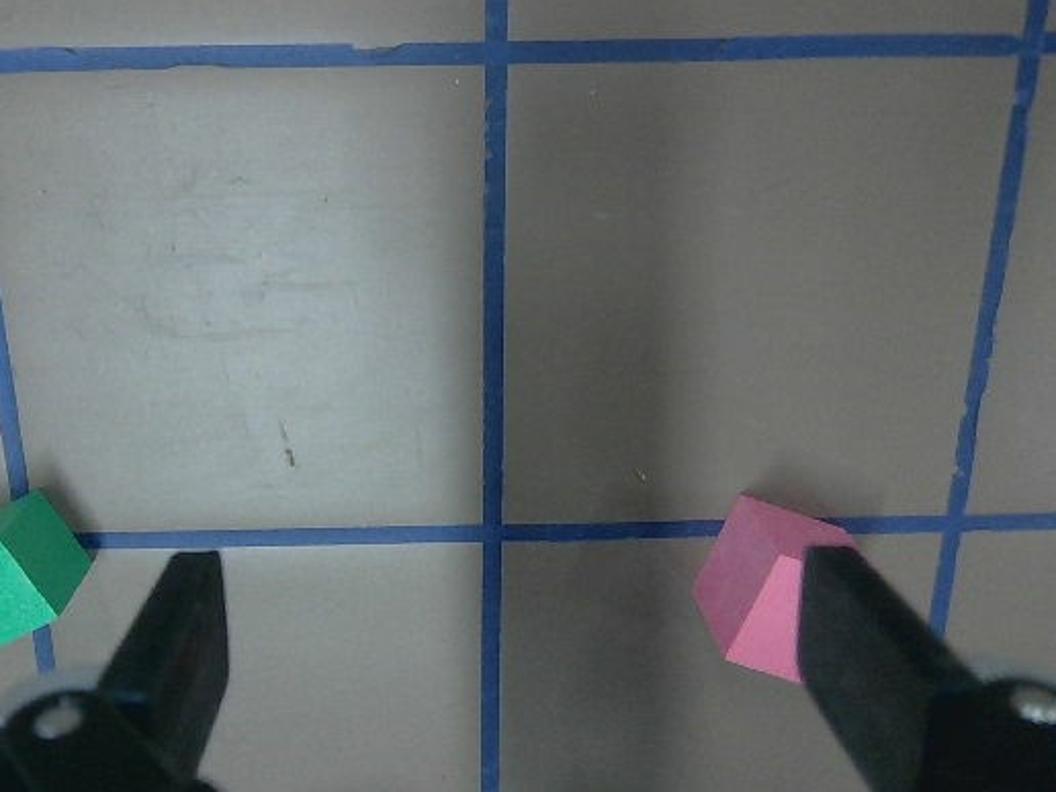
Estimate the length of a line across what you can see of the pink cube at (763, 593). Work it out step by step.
True span ≈ 7.8 cm
Edges: (736, 661), (795, 515)
Span in the image = √((795 - 736)² + (661 - 515)²) = 157 px
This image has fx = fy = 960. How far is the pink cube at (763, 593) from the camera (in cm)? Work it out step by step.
Distance from the camera = focal length × true span / span in the image = 960 × 7.8 / 157 = 47.7 cm
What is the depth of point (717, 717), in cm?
52.5
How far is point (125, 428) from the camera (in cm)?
47.2
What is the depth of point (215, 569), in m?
0.14
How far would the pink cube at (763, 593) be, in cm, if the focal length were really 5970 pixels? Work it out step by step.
Distance from the camera = focal length × true span / span in the image = 5970 × 7.8 / 157 = 296.6 cm
